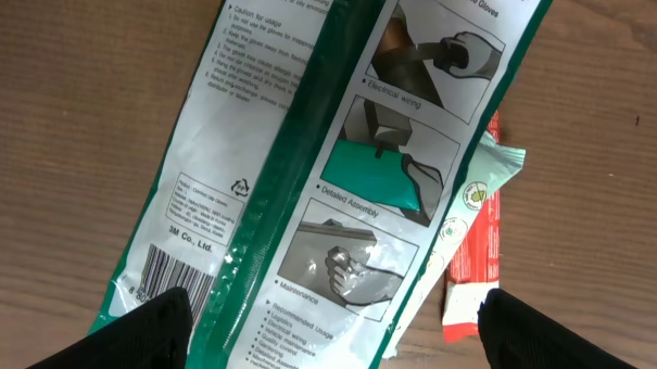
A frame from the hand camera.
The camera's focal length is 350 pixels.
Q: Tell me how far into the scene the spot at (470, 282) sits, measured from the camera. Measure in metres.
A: 0.182
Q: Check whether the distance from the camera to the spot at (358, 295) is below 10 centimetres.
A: no
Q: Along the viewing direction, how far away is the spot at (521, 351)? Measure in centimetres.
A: 7.6
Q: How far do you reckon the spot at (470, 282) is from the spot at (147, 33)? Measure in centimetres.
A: 20.3
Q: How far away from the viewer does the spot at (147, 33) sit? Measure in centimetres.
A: 16.8
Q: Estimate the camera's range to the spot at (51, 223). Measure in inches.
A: 7.0
